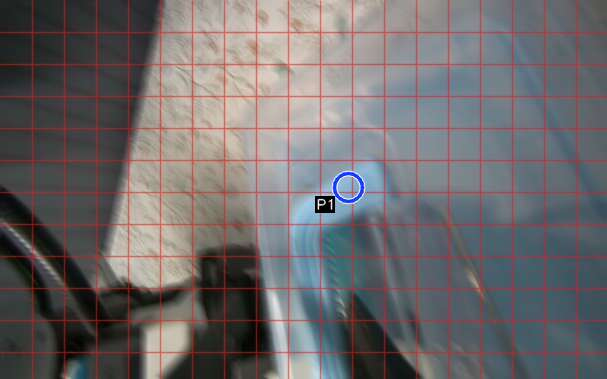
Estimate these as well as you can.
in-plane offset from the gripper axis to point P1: 1.1 inches to the right, then 1.7 inches up
